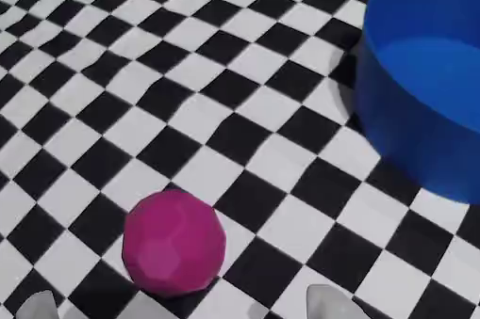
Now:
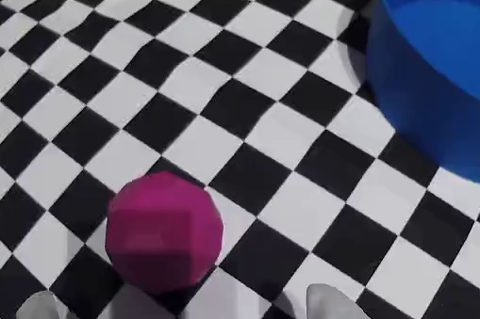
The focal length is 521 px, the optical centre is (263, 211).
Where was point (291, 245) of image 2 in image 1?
[287, 258]
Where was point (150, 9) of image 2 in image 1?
[159, 50]
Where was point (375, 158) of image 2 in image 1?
[362, 181]
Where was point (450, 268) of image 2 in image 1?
[431, 277]
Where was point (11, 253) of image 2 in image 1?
[32, 266]
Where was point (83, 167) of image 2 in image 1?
[99, 191]
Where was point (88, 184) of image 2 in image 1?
[104, 206]
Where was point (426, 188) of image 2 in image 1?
[409, 207]
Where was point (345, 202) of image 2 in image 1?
[335, 220]
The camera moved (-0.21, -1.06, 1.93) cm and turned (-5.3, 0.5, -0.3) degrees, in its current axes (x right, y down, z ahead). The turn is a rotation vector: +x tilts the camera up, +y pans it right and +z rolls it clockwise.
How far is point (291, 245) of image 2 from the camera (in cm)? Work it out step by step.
Same point in image 1: (287, 258)
Lens distortion: small
Without the rotation = (287, 258) rotated by (5.3, -0.5, 0.3) degrees = (282, 210)
Disparity in y = 210 − 245 = -35 px
Pixels from centre = 210 − 211 = -1 px
Depth = (focal length × move down − pixels from centre × move ahead) / disparity = (521 × (-1.06) − (-1) × 1.93) / (-35) = (-552.26 − (-1.93)) / (-35) = -550.33 / (-35) = 15.7 cm
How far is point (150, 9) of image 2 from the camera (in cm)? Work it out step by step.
Same point in image 1: (159, 50)
Lens distortion: too large to triangulate
Estimated depth ≈ 20.5 cm
